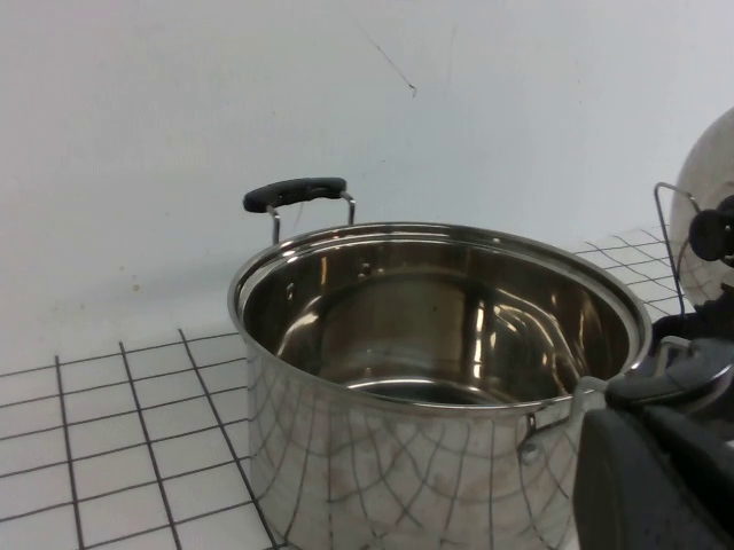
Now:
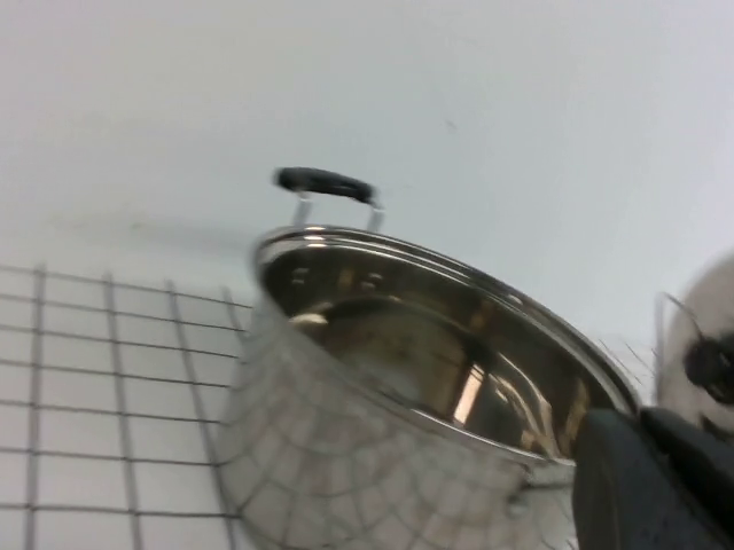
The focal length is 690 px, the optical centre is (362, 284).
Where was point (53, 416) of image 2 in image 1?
[95, 505]
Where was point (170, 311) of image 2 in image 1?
[185, 360]
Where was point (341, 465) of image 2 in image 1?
[355, 473]
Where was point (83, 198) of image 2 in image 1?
[66, 285]
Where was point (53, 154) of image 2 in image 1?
[22, 255]
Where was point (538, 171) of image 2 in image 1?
[498, 97]
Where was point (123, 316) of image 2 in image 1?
[141, 382]
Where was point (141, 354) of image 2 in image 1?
[166, 413]
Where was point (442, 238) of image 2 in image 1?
[426, 197]
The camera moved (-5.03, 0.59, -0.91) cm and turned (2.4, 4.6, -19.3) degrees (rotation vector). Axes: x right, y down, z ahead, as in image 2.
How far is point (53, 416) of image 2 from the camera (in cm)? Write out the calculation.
Match in image 1: (95, 505)
Lens distortion: small
Corrected for the turn = (95, 505) rotated by (-2.4, -4.6, 19.3) degrees = (-41, 430)
Parallax in x = -41 − 53 = -94 px
Pixels from centre = -41 − 362 = -403 px
Depth = (focal length × move right − pixels from centre × move ahead) / parallax = (690 × (-5.03) − (-403) × (-0.91)) / (-94) = (-3470.7 − 366.73) / (-94) = -3837.43 / (-94) = 40.8 cm
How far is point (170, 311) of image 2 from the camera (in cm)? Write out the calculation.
Match in image 1: (185, 360)
Lens distortion: small
Corrected for the turn = (185, 360) rotated by (-2.4, -4.6, 19.3) degrees = (104, 317)
Parallax in x = 104 − 170 = -66 px
Pixels from centre = 104 − 362 = -258 px
Depth = (focal length × move right − pixels from centre × move ahead) / parallax = (690 × (-5.03) − (-258) × (-0.91)) / (-66) = (-3470.7 − 234.78) / (-66) = -3705.48 / (-66) = 56.1 cm
